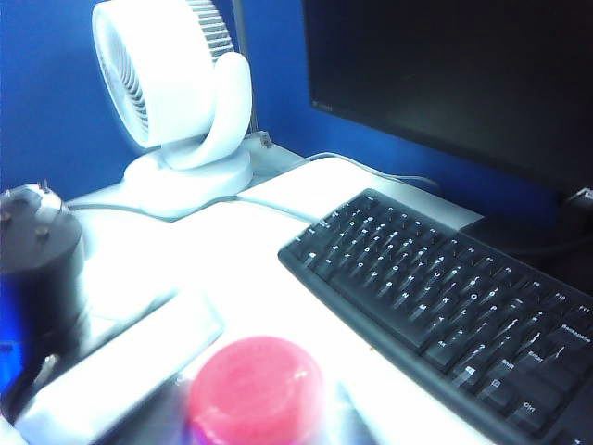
the keyboard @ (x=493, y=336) along-axis offset from fingertips (centimeters): 18.3
lateral gap from the fingertips to the keyboard (centimeters): 15.9 to the right
